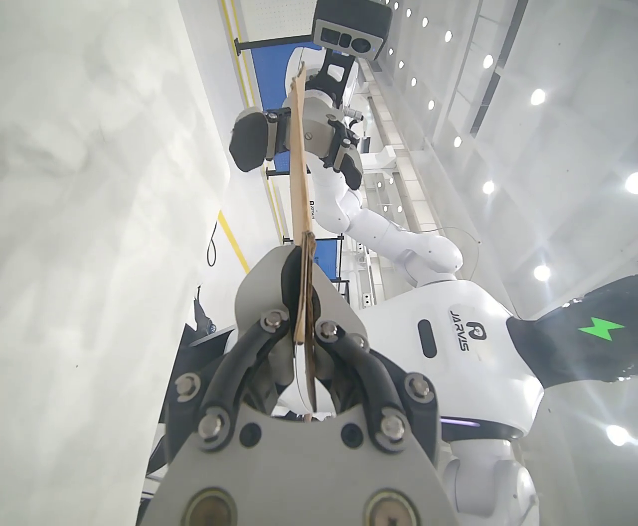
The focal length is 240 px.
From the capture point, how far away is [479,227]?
14.219 ft

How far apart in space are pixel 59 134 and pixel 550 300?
4929 mm

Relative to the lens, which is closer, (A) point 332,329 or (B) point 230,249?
(A) point 332,329

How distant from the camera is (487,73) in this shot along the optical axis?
367.1 centimetres

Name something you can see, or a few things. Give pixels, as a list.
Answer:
- cardboard [299, 200]

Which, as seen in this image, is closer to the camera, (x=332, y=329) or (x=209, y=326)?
(x=332, y=329)

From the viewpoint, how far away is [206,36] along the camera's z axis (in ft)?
5.571

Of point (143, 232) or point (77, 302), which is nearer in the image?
point (77, 302)

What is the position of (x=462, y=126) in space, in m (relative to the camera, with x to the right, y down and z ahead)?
(3.021, -2.690, 4.371)

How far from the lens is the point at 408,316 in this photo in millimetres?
461

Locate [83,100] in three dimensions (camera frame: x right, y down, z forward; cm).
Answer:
(-24.2, -18.3, 23.8)

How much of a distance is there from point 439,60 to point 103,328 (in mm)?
6690

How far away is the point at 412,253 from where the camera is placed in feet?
2.020

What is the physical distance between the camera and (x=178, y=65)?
413mm

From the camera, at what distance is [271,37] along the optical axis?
7.435 feet

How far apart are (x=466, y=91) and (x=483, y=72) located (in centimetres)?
42.5

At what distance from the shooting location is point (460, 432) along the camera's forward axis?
37.7 cm

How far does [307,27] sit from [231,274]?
2465mm
